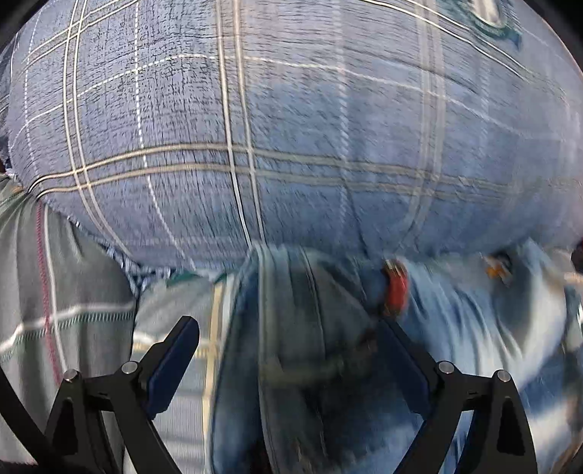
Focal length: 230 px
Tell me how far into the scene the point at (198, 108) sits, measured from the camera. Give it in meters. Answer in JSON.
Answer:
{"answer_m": 0.147}
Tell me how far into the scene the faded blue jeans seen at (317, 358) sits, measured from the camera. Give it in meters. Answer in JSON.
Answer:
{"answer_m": 0.132}
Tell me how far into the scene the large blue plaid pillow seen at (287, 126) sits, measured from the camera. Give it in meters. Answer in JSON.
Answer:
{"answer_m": 0.159}
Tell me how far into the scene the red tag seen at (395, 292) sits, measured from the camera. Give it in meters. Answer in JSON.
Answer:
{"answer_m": 0.162}
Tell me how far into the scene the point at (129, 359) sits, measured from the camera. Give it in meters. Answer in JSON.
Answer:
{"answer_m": 0.174}
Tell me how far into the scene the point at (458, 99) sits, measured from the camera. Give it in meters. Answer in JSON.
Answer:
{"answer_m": 0.140}
